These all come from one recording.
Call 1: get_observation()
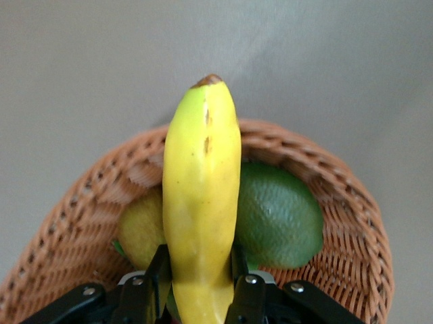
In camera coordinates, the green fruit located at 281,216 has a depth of 15.7 cm.
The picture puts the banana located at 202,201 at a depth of 12.2 cm.
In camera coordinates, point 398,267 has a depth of 24.9 cm.
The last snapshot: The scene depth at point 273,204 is 15.7 cm.
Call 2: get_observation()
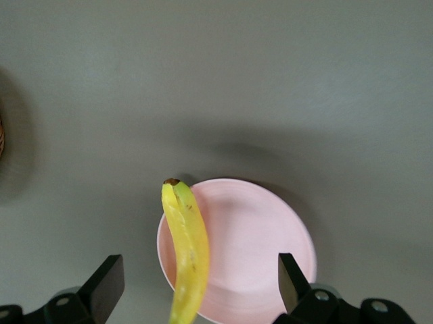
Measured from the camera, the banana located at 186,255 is 30.1 cm away.
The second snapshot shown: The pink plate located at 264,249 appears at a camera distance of 32.2 cm.
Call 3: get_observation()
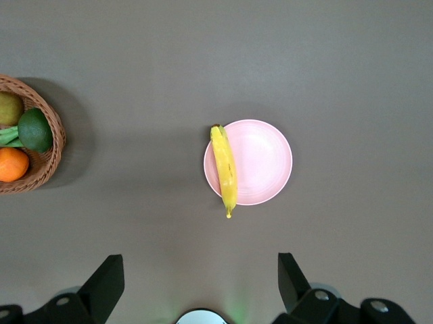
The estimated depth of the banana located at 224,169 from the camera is 54.9 cm.
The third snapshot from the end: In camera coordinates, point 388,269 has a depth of 17.6 cm.
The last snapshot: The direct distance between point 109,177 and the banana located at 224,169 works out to 27.8 cm.
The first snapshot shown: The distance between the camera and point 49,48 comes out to 21.1 cm.
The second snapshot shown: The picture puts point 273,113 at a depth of 29.8 cm.
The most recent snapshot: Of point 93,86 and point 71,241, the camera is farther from point 71,241.
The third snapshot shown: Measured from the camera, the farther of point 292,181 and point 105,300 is point 292,181.
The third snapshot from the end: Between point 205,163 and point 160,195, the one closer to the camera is point 205,163.
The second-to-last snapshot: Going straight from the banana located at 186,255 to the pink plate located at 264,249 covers 9.6 cm.
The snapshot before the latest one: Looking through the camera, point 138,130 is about 35.4 cm away.
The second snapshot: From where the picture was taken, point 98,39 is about 35.0 cm away.
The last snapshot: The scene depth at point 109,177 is 61.3 cm.
